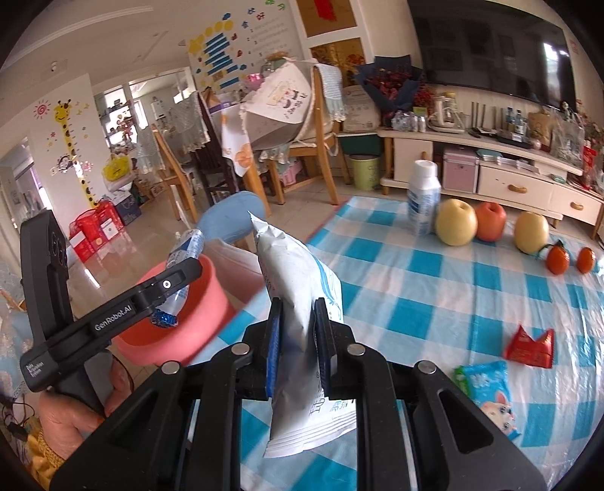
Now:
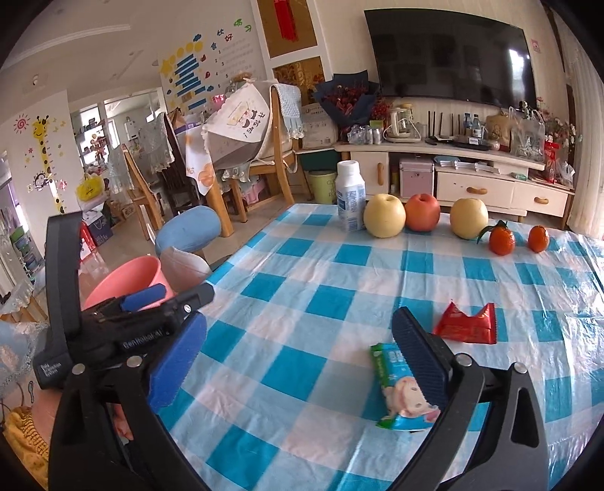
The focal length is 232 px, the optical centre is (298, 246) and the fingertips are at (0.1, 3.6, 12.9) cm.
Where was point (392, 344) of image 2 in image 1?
[471, 367]
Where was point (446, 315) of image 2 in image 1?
[516, 338]
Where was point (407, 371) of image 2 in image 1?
[488, 396]
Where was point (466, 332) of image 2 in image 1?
[530, 356]
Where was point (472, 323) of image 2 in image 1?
[536, 348]
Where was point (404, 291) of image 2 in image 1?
[478, 309]
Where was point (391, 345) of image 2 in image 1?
[470, 368]
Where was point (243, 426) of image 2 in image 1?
[329, 455]
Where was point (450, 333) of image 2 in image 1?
[517, 356]
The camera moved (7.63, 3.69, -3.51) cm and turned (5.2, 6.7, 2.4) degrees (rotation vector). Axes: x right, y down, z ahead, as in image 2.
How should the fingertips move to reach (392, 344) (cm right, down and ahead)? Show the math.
In image 1: (471, 367)
Lens distortion: too large to triangulate
Depth ≈ 22.1 cm
Right of the camera ≈ 10.2 cm
Down from the camera ≈ 10.7 cm
Offset = (right, down, depth) - fingertips = (10.2, 10.7, 22.1) - (0.1, 3.6, 12.9) = (10.1, 7.1, 9.2) cm
Between the fingers? no
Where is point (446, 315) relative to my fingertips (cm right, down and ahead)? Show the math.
In image 1: (516, 338)
Lens distortion: too large to triangulate
Depth ≈ 22.6 cm
Right of the camera ≈ 17.7 cm
Down from the camera ≈ 8.2 cm
Offset = (right, down, depth) - fingertips = (17.7, 8.2, 22.6) - (0.1, 3.6, 12.9) = (17.6, 4.6, 9.7) cm
Between the fingers? no
